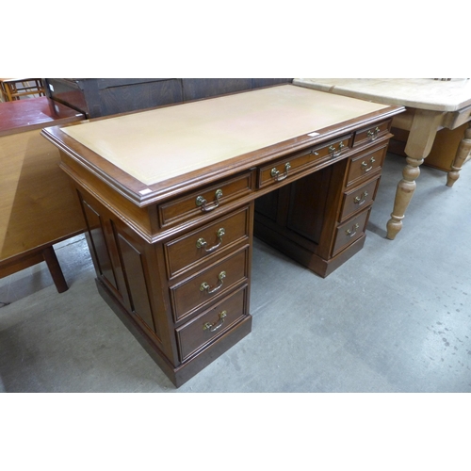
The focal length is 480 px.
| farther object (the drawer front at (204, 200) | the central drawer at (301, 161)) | central drawer |
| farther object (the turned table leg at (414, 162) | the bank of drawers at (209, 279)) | turned table leg |
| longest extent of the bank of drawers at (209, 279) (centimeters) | 61.1 |
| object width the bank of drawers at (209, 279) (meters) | 0.324 |
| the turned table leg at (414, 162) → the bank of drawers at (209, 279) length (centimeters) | 142.8 |
